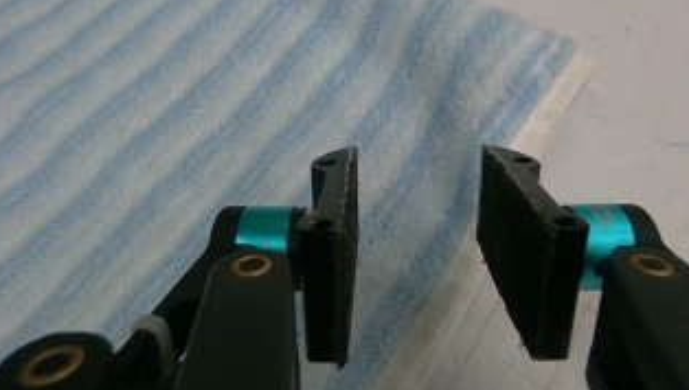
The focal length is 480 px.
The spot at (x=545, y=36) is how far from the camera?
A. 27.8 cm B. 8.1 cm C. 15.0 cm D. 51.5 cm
C.
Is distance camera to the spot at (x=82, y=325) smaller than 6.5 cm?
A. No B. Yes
A.
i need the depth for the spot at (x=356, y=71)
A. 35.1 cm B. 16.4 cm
B.
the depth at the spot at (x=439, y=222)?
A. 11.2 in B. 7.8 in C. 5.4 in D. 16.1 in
C.
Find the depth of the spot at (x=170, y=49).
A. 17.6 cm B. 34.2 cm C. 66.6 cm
A.
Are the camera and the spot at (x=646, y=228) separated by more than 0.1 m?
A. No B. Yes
A.
